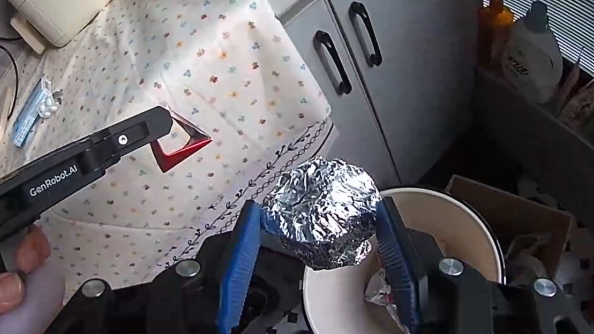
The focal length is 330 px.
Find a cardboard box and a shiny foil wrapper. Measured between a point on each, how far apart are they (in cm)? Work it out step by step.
Cardboard box: pixel (511, 217), depth ≈ 61.7 cm
Shiny foil wrapper: pixel (321, 207), depth ≈ 11.8 cm
Offset in the image plane ≈ 46.8 cm
Depth offset = 61.7 - 11.8 = 49.9 cm
Straight-line distance = √(offset in the image plane² + depth offset²) = √(46.8² + 49.9²) = 68.4 cm
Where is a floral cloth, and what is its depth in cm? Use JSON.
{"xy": [187, 38], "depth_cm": 29.6}
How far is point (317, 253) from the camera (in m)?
0.117
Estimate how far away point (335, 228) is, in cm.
11.4
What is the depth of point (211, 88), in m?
0.315
